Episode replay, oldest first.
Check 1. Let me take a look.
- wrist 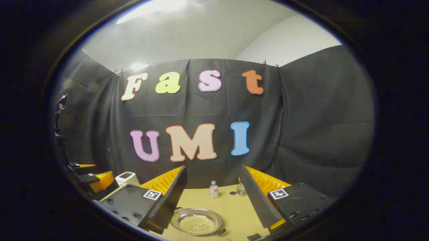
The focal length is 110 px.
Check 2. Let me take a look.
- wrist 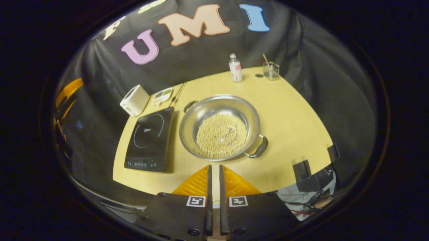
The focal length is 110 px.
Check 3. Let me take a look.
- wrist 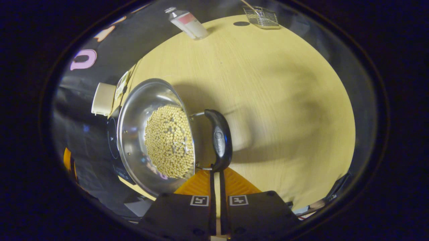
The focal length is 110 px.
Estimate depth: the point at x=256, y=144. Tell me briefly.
Around 16.1cm.
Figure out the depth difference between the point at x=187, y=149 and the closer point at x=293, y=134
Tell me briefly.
6.2cm behind.
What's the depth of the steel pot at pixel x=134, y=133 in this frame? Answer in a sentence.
That's 23.8cm.
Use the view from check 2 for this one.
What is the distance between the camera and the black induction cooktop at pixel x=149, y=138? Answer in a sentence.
That's 38.6cm.
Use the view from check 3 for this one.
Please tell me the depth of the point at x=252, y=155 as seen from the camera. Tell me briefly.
Around 16.2cm.
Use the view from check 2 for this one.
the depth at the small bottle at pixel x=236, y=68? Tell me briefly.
Somewhere near 47.1cm.
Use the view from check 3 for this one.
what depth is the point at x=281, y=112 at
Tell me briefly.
15.0cm from the camera.
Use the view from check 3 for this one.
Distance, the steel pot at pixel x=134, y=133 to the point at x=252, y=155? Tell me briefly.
~30.1cm
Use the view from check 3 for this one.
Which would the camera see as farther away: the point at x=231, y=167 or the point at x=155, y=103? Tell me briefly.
Looks like the point at x=155, y=103.
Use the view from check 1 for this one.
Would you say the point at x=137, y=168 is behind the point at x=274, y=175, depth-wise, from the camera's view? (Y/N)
N
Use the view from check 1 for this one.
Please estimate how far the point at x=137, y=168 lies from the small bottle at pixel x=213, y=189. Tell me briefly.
~65.1cm
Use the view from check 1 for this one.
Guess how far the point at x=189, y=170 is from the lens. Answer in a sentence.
It's about 76.7cm away.
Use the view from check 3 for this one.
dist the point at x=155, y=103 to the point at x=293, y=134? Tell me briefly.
Just about 29.4cm.
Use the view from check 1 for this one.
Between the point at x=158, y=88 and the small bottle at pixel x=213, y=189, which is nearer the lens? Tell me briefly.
Closer: the small bottle at pixel x=213, y=189
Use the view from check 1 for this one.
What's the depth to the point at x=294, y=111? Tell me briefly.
Around 77.8cm.
